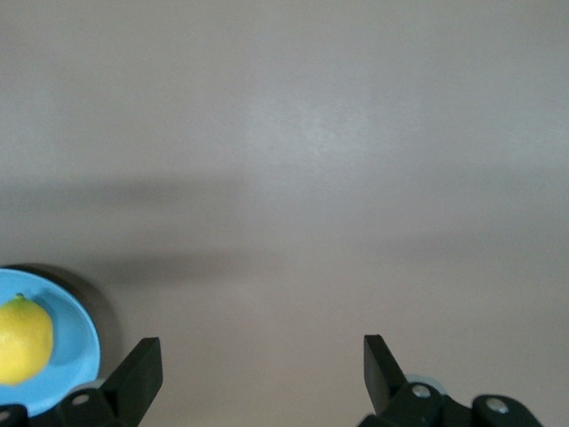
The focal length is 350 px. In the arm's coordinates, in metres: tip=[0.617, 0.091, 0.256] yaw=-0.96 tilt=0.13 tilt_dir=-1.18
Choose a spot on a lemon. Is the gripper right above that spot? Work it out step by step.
Lemon: pixel (27, 326)
Going straight down, the gripper lands at: (247, 233)
Offset right in the image ~ -0.228 m
Offset up in the image ~ -0.078 m
Image right, in the arm's axes = (cos(yaw), sin(yaw)) = (cos(-0.96), sin(-0.96)) = (0.574, -0.819)
Image up, in the arm's axes = (-sin(yaw), cos(yaw)) = (0.819, 0.574)
Move = offset right * image right + offset up * image up = -0.228 * (0.574, -0.819) + (-0.078) * (0.819, 0.574) = (-0.195, 0.142) m
Target = tip + move = (0.617, 0.091) + (-0.195, 0.142) = (0.422, 0.233) m
Distance to move = sqrt((-0.195)**2 + 0.142**2) = 0.241 m
Lined up (within 0.02 m)? 0.241 >= 0.02, so no
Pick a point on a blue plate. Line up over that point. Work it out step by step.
Blue plate: pixel (74, 364)
Going straight down, the gripper lands at: (247, 233)
Offset right in the image ~ -0.207 m
Offset up in the image ~ -0.146 m
Image right, in the arm's axes = (cos(yaw), sin(yaw)) = (cos(-0.96), sin(-0.96)) = (0.574, -0.819)
Image up, in the arm's axes = (-sin(yaw), cos(yaw)) = (0.819, 0.574)
Move = offset right * image right + offset up * image up = -0.207 * (0.574, -0.819) + (-0.146) * (0.819, 0.574) = (-0.238, 0.086) m
Target = tip + move = (0.617, 0.091) + (-0.238, 0.086) = (0.379, 0.177) m
Distance to move = sqrt((-0.238)**2 + 0.086**2) = 0.253 m
Lined up to begin with (within 0.02 m)? 0.253 >= 0.02, so no
